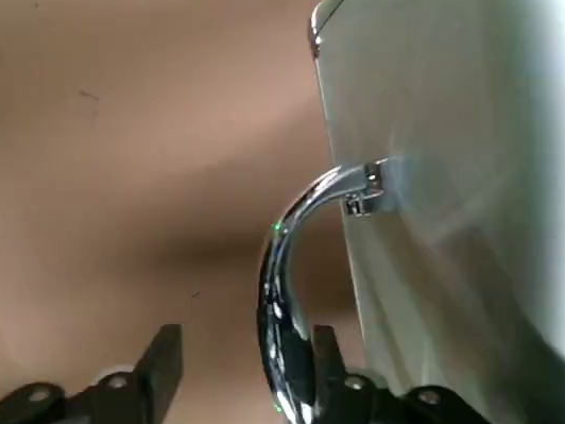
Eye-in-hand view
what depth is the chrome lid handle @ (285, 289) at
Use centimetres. 15.9 centimetres
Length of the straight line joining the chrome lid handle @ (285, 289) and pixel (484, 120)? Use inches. 3.5 inches
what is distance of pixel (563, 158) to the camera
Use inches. 3.4 inches
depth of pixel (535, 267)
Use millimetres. 100 millimetres
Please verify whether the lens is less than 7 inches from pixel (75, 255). nope
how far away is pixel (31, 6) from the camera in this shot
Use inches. 13.5 inches
